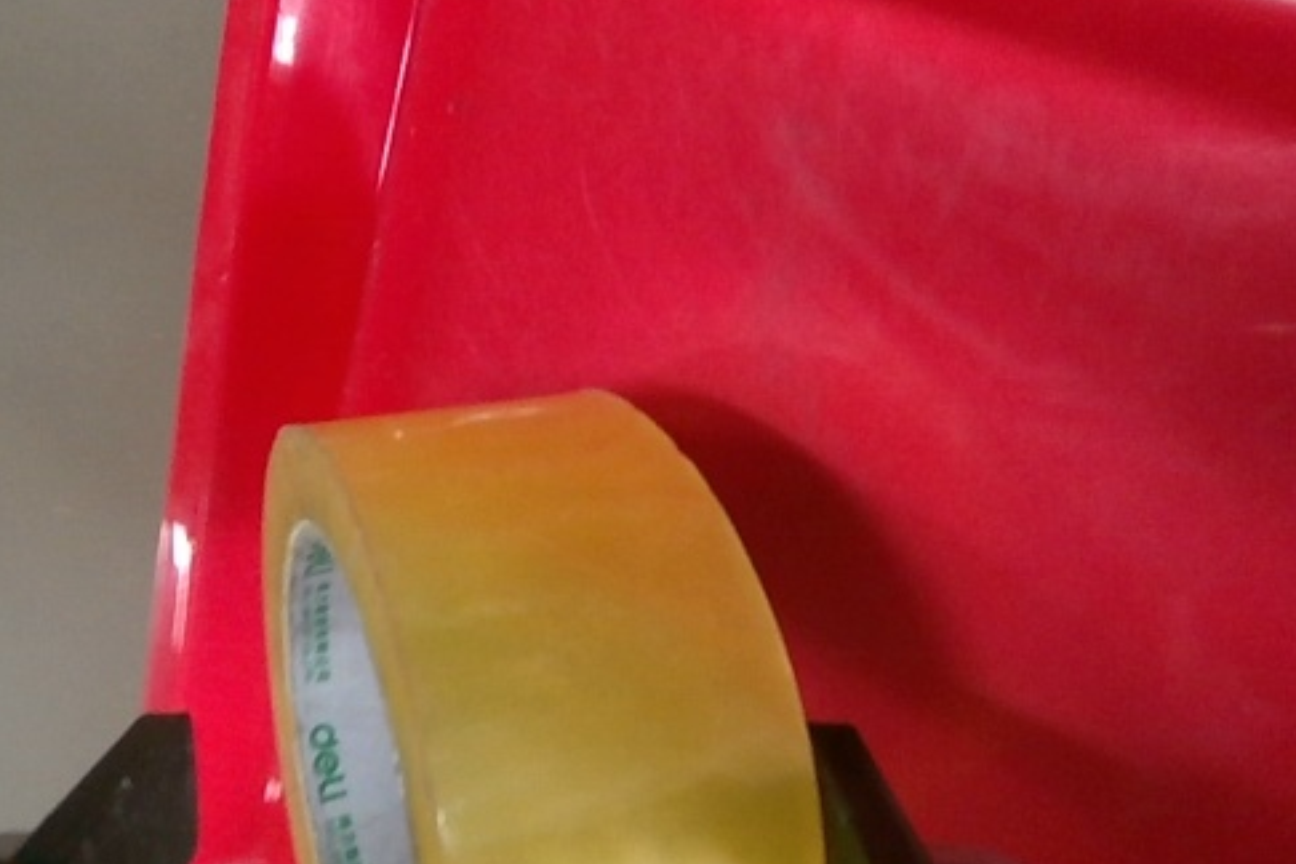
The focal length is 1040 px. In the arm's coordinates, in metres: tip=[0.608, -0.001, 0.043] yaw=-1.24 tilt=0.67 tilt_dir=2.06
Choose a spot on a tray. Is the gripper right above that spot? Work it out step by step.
Tray: pixel (916, 260)
Where the gripper would land: (662, 639)
Error right in the image: about 0.045 m
Error up in the image: about 0.075 m
Image right, in the arm's axes = (cos(yaw), sin(yaw)) = (cos(-1.24), sin(-1.24)) = (0.325, -0.946)
Image up, in the arm's axes = (-sin(yaw), cos(yaw)) = (0.946, 0.325)
Move = error right * image right + error up * image up = 0.045 * (0.325, -0.946) + 0.075 * (0.946, 0.325) = (0.086, -0.018) m
Goal = tip + move = (0.608, -0.001) + (0.086, -0.018) = (0.694, -0.019) m
Length of the move = sqrt(0.086^2 + (-0.018)^2) = 0.088 m
Lined up (within 0.02 m)? 0.088 >= 0.02, so no
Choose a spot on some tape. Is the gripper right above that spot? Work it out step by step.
Tape: pixel (572, 710)
Where the gripper would land: (662, 639)
Error right in the image: about 0.030 m, ignoring height (the point only appears left of the landing spot because of the viewpoint)
Error up in the image: about 0.027 m, ignoring height (the point only appears below the landing spot because of the viewpoint)
Image right, in the arm's axes = (cos(yaw), sin(yaw)) = (cos(-1.24), sin(-1.24)) = (0.325, -0.946)
Image up, in the arm's axes = (-sin(yaw), cos(yaw)) = (0.946, 0.325)
Move = error right * image right + error up * image up = 0.030 * (0.325, -0.946) + 0.027 * (0.946, 0.325) = (0.035, -0.020) m
Goal = tip + move = (0.608, -0.001) + (0.035, -0.020) = (0.643, -0.021) m
Length of the move = sqrt(0.035^2 + (-0.020)^2) = 0.040 m
Lined up (within 0.02 m)? 0.040 >= 0.02, so no
